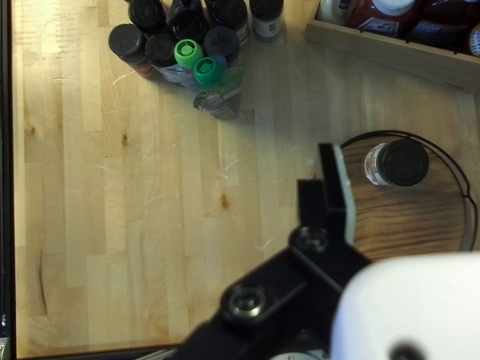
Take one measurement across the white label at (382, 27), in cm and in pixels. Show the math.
Actual size ~ 4.8 cm
Endpoints: (362, 23), (397, 30)
Size in the image = sqrt((397 - 362)**2 + (30 - 23)**2) = 36 px
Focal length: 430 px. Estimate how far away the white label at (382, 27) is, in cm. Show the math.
Distance from the camera = focal length * actual size / size in the image = 430 * 4.8 / 36 = 57.3 cm
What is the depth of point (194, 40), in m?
0.545
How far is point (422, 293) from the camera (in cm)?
7.3
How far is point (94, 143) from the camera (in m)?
0.638
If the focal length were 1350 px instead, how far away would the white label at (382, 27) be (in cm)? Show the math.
Distance from the camera = focal length * actual size / size in the image = 1350 * 4.8 / 36 = 180.0 cm
